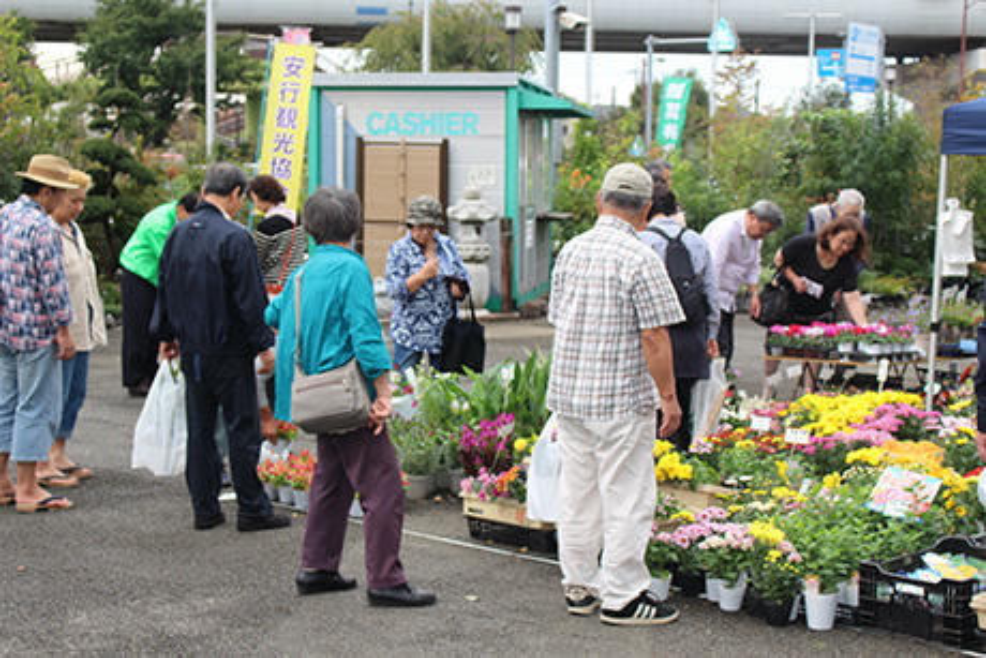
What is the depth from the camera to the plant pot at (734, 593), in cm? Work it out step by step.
Edges: (739, 575), (739, 610)
Actual span across the view ~ 15.8 cm
Span in pixels = 610 - 575 = 35 px
Focal length ~ 1200 px
Distance from the camera = focal length * actual span / span in pixels = 1200 * 15.8 / 35 = 541.7 cm
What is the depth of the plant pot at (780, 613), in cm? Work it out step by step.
Edges: (761, 607), (798, 607)
Actual span across the view ~ 16.0 cm
Span in pixels = 798 - 761 = 37 px
Distance from the camera = focal length * actual span / span in pixels = 1200 * 16.0 / 37 = 518.9 cm
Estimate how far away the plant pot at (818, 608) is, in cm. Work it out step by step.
Edges: (817, 591), (817, 631)
Actual span across the view ~ 17.1 cm
Span in pixels = 631 - 591 = 40 px
Distance from the camera = focal length * actual span / span in pixels = 1200 * 17.1 / 40 = 513.0 cm
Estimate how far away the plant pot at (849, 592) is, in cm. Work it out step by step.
Edges: (853, 577), (852, 607)
Actual span across the view ~ 13.1 cm
Span in pixels = sqrt((853 - 852)**2 + (607 - 577)**2) = 30 px
Distance from the camera = focal length * actual span / span in pixels = 1200 * 13.1 / 30 = 524.0 cm
